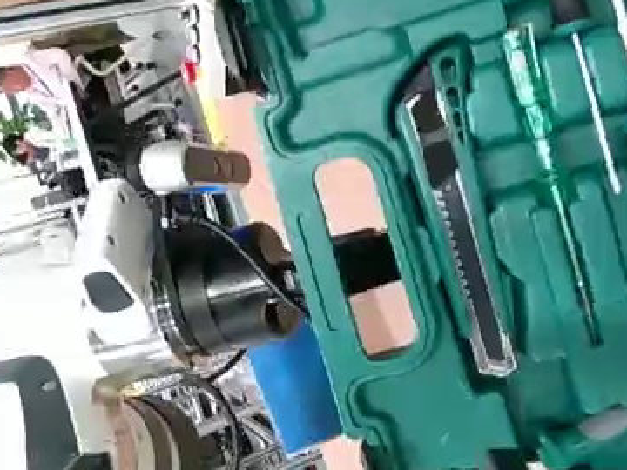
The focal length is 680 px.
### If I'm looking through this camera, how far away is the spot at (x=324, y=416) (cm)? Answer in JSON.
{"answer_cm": 103.4}

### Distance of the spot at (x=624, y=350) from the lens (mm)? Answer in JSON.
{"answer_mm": 301}

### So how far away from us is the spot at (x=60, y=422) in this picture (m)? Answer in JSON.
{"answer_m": 0.330}

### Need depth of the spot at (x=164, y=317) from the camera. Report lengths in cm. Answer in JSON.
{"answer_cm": 34.6}

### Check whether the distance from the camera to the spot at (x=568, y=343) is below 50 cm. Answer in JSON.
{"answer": true}

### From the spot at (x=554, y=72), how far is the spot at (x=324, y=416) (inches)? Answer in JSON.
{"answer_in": 32.5}

